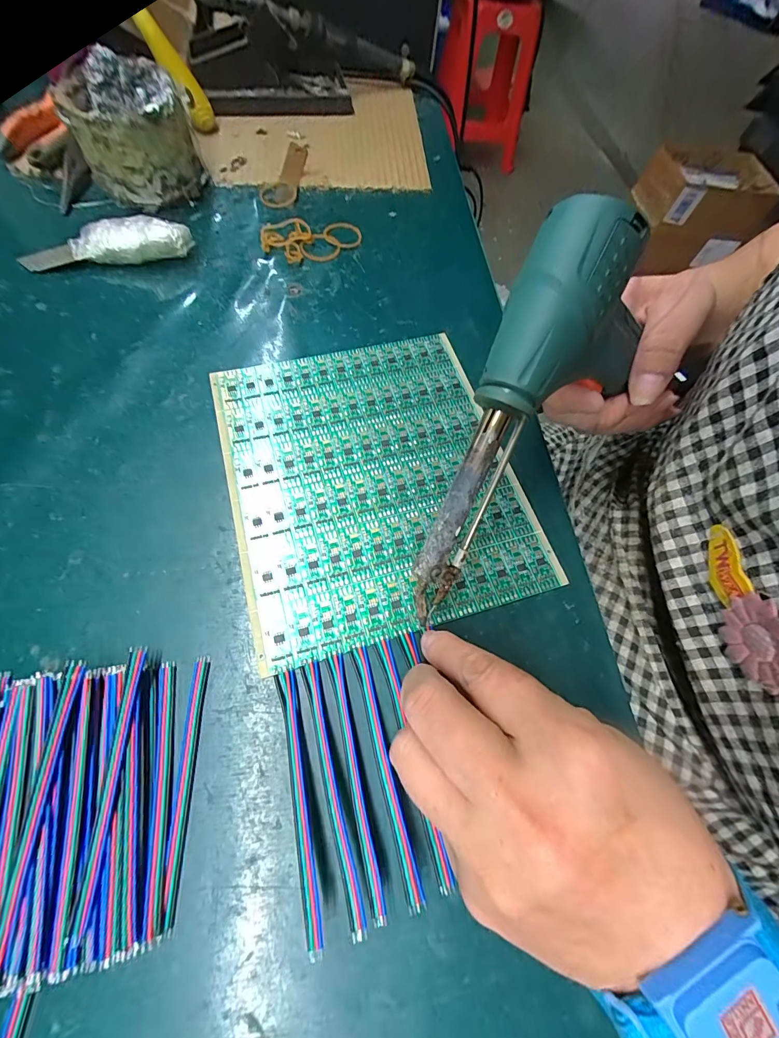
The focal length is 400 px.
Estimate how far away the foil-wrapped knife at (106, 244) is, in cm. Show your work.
Edge pixels: (18, 259), (194, 245)
Actual size across the line of sight: about 12.9 cm
Size in pixels = sqrt((194 - 18)^2 + (259 - 245)^2) = 177 px
Distance from the camera = focal length * actual size / size in pixels = 400 * 12.9 / 177 = 29.2 cm
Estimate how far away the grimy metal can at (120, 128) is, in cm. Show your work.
Edge pixels: (89, 46), (176, 204)
Actual size across the line of sight: about 13.7 cm
Size in pixels = sqrt((176 - 89)^2 + (204 - 46)^2) = 180 px
Distance from the camera = focal length * actual size / size in pixels = 400 * 13.7 / 180 = 30.4 cm
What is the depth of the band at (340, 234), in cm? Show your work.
Edge pixels: (322, 236), (362, 236)
Actual size across the line of sight: about 3.3 cm
Size in pixels = 362 - 322 = 40 px
Distance from the camera = focal length * actual size / size in pixels = 400 * 3.3 / 40 = 33.0 cm
